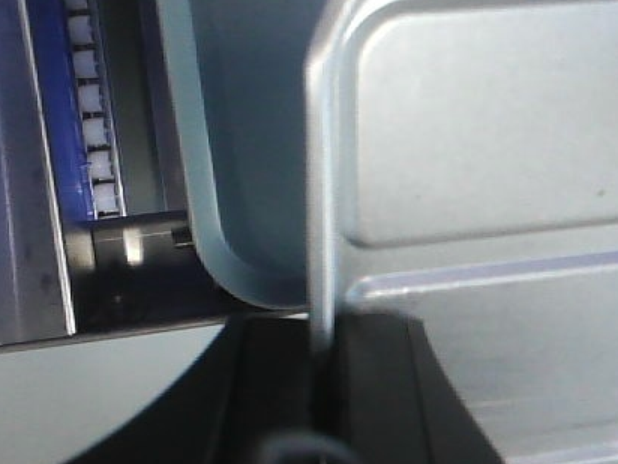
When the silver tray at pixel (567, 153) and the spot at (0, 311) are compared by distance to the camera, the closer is the silver tray at pixel (567, 153).
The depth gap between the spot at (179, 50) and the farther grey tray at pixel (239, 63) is 39mm.
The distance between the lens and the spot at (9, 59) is 281mm.
